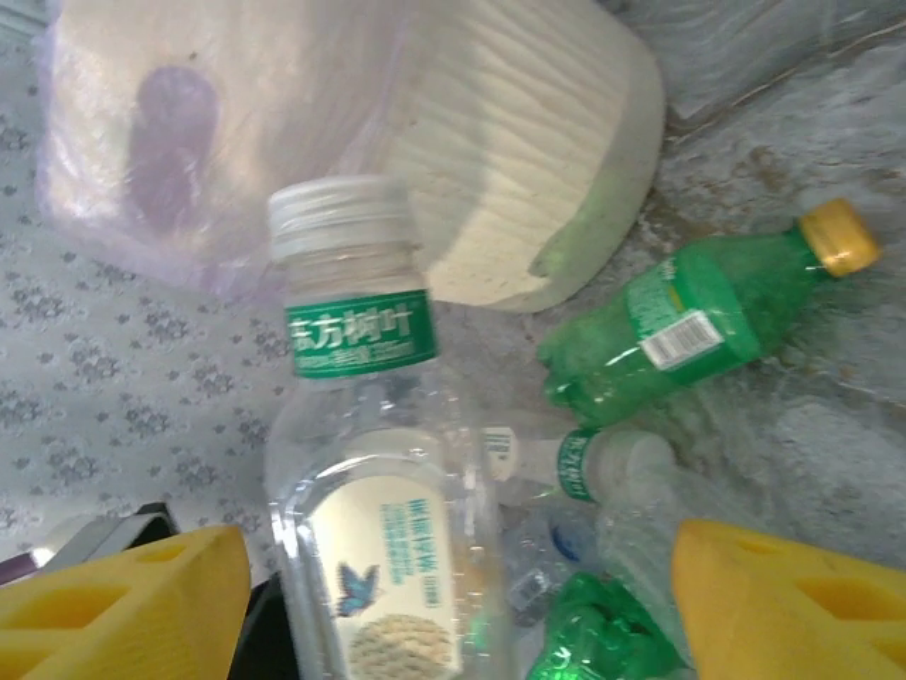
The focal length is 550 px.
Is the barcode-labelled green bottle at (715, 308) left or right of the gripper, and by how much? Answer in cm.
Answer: right 11.0 centimetres
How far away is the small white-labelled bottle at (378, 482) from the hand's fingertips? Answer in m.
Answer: ~0.040 metres
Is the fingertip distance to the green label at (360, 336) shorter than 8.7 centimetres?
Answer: yes
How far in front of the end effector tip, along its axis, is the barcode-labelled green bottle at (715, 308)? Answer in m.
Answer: ~0.147 metres
